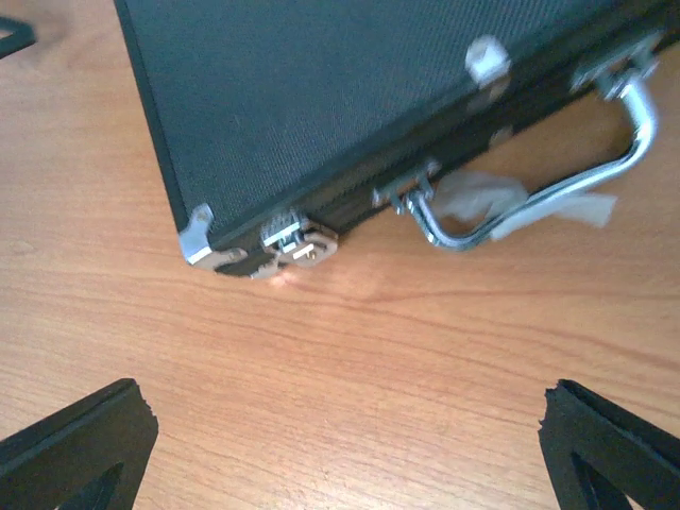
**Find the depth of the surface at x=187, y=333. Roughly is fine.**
10in

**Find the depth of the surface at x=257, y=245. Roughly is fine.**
8in

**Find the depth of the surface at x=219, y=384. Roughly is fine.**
10in

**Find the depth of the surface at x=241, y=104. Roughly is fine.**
8in

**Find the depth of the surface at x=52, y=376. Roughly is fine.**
12in

